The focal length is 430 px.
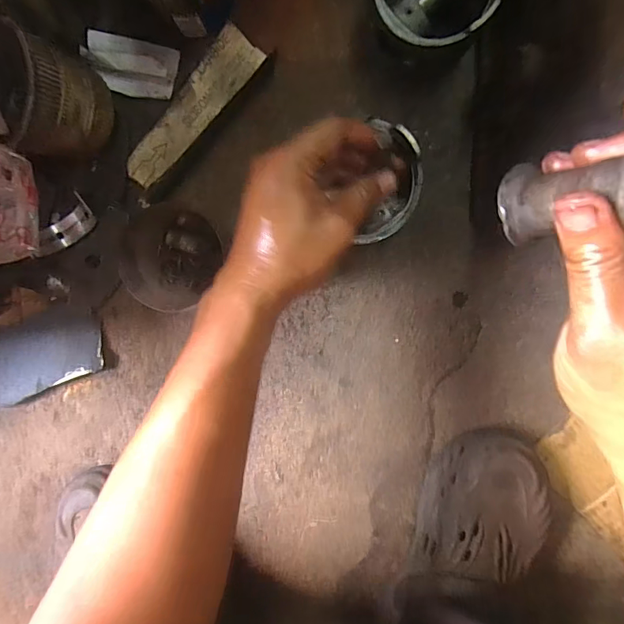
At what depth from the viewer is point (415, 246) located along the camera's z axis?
40.9 centimetres

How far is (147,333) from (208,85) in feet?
0.797

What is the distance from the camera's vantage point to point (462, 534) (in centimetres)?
38.2

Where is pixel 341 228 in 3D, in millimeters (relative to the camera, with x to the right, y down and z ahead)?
(18, -50, 257)

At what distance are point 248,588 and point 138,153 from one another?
451mm

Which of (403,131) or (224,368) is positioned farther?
(403,131)

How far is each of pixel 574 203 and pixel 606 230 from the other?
1.7 cm

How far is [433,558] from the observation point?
1.267 feet

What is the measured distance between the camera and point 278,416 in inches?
17.24

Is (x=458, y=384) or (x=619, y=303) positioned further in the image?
(x=458, y=384)

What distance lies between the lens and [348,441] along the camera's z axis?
44.0 cm

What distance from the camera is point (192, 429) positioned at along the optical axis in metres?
0.232

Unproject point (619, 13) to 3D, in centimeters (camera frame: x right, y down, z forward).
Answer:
(19.1, -18.6, 26.6)

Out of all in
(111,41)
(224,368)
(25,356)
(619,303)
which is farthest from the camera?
(25,356)

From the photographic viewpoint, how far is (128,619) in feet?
0.655

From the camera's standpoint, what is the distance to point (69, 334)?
1.408ft

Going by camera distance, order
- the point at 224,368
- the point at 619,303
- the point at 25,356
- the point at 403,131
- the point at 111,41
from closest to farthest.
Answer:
the point at 619,303 < the point at 224,368 < the point at 403,131 < the point at 111,41 < the point at 25,356

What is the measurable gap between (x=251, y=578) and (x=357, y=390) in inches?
9.17

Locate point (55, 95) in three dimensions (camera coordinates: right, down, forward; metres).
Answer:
(-0.192, -0.162, 0.320)

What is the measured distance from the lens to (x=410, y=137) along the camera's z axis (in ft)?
1.032

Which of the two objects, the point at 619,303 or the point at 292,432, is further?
the point at 292,432

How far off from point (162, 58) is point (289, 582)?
53.8 cm

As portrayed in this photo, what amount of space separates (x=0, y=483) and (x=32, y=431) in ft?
0.245
